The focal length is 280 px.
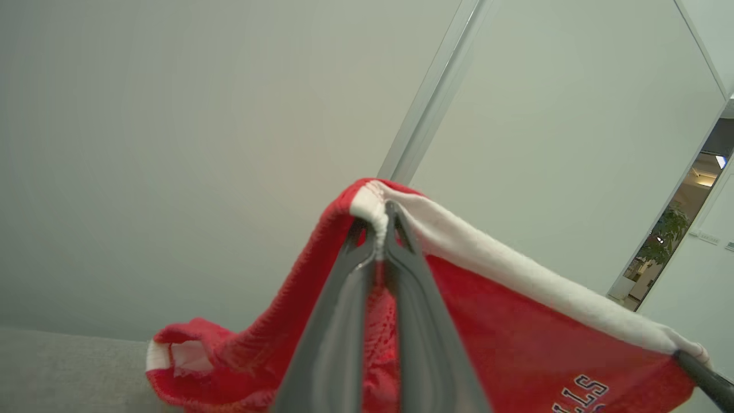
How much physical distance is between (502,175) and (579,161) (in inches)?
10.20

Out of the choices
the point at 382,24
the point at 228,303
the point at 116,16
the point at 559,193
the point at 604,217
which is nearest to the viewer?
the point at 116,16

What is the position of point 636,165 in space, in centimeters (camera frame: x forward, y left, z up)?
(81.2, -81.0, 9.4)

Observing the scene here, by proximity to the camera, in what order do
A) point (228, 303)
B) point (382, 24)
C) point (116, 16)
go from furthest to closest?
point (228, 303), point (382, 24), point (116, 16)

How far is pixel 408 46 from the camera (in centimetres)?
46.2

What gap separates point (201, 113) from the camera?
15.30 inches

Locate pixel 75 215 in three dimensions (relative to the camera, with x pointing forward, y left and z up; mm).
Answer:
(372, 405, -26)

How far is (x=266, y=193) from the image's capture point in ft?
1.508

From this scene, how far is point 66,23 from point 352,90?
365mm

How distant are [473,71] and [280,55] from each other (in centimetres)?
35.3

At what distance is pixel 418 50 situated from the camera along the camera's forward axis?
472mm

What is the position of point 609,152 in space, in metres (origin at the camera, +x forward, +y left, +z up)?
(0.749, -0.666, 0.121)

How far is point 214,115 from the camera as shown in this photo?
395 millimetres

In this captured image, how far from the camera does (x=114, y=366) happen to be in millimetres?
192

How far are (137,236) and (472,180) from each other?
0.622 m

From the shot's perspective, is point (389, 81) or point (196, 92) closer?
point (196, 92)

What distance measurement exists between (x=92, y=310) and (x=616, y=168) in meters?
1.233

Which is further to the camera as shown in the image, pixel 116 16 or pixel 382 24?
pixel 382 24

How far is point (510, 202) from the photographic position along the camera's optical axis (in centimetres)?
68.0

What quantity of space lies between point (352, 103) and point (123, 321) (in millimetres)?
518

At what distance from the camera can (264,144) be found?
0.433 metres

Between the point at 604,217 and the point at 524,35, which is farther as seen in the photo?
the point at 604,217

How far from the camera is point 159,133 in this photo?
1.241 ft
